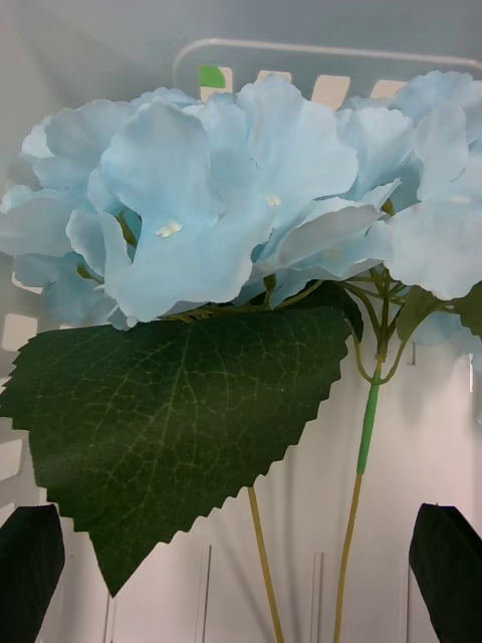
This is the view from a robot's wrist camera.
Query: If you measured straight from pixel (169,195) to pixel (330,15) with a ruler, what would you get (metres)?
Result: 0.10 metres
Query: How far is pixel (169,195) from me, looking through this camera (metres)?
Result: 0.10 metres
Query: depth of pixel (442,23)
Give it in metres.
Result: 0.14 metres
